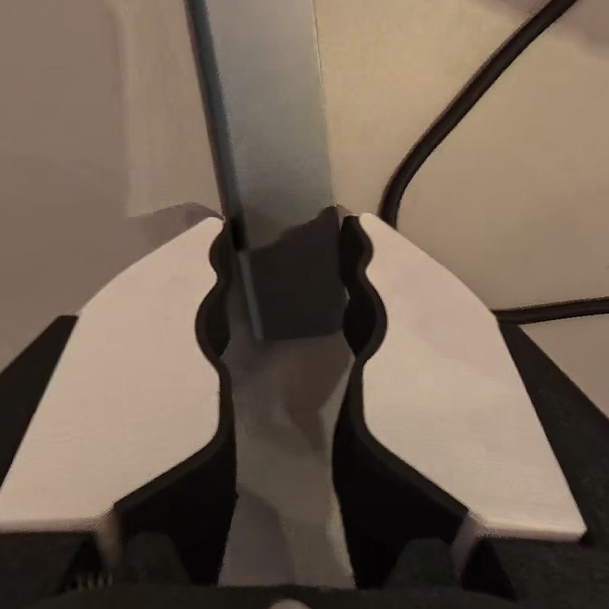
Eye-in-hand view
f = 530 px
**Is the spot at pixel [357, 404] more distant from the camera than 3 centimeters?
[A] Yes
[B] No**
[A]

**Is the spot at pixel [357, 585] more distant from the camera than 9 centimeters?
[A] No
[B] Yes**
[B]

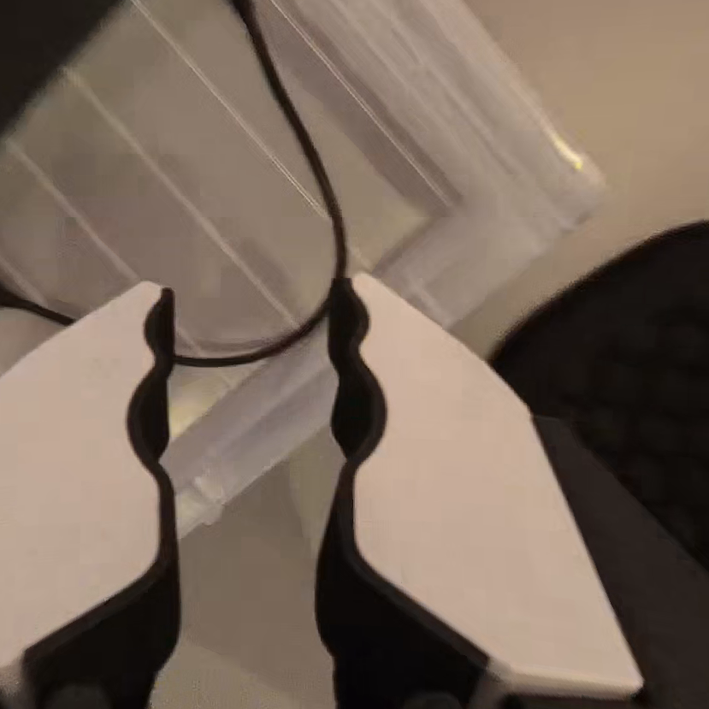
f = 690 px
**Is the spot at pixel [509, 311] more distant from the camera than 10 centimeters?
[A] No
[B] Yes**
[B]

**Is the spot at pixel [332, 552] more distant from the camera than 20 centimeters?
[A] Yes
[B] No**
[B]

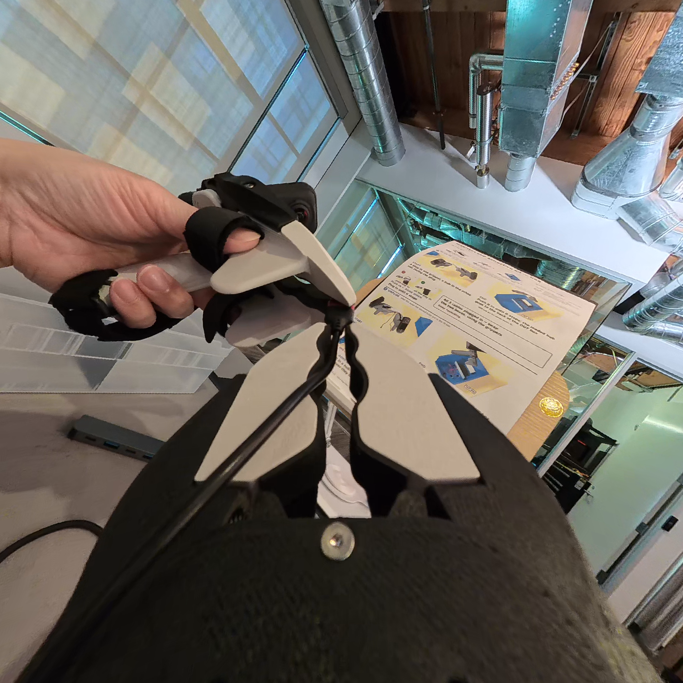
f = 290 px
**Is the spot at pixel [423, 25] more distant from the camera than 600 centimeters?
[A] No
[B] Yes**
[A]

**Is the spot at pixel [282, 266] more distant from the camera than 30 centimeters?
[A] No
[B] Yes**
[A]

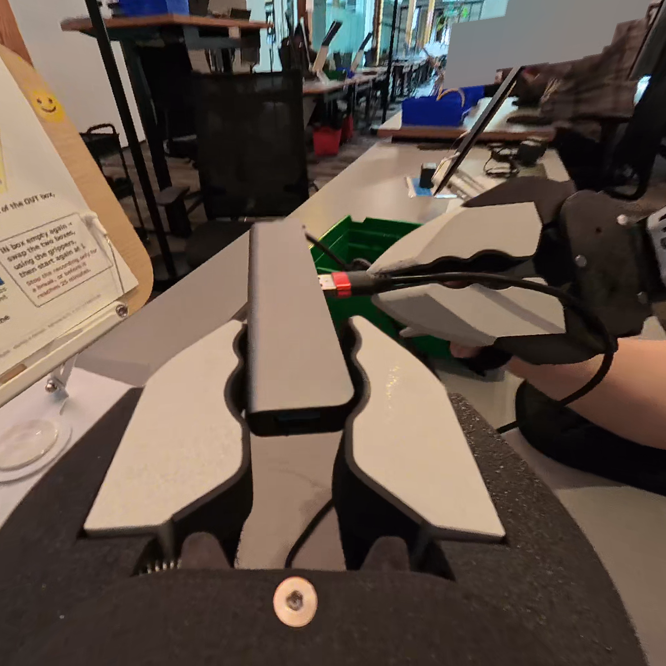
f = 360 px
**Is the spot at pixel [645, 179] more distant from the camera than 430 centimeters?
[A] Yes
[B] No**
[B]

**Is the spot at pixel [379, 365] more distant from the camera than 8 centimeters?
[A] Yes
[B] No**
[A]

